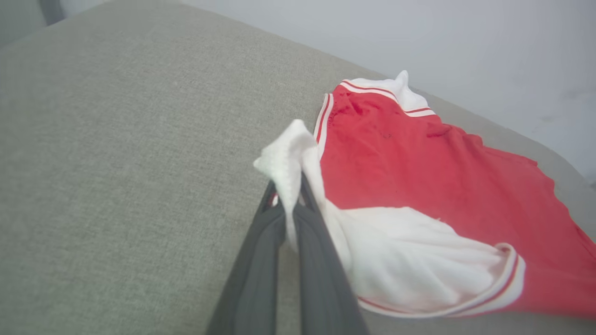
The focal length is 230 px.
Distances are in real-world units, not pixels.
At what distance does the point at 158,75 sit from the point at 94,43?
0.098 meters

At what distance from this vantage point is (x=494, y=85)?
60.9 centimetres

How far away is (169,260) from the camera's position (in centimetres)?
14.9

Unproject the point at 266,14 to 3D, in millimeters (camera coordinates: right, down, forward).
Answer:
(-74, -356, 557)

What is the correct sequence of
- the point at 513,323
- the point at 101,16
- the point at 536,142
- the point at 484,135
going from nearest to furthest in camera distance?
the point at 513,323, the point at 101,16, the point at 484,135, the point at 536,142

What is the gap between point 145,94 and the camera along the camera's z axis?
22.5cm

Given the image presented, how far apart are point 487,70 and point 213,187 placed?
74.6 centimetres

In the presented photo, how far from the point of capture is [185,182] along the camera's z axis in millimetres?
181

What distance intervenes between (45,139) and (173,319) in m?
0.173

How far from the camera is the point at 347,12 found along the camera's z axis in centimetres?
53.4

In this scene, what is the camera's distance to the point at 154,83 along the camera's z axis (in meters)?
0.237

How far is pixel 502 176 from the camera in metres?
0.293

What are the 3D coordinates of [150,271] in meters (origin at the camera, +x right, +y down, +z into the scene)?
(-0.093, 0.072, 0.142)

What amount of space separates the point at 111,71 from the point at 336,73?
0.987 feet

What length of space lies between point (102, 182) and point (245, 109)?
5.60 inches

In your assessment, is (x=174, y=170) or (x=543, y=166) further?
(x=543, y=166)

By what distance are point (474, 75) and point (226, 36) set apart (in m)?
0.640

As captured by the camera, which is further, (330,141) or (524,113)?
(524,113)

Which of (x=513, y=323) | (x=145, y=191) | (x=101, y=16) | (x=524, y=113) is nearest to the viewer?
(x=145, y=191)

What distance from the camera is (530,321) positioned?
0.199m

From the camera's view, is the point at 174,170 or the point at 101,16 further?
the point at 101,16

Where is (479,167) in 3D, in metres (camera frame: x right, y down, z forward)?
(0.252, 0.012, 0.306)

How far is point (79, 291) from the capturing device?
0.406 ft
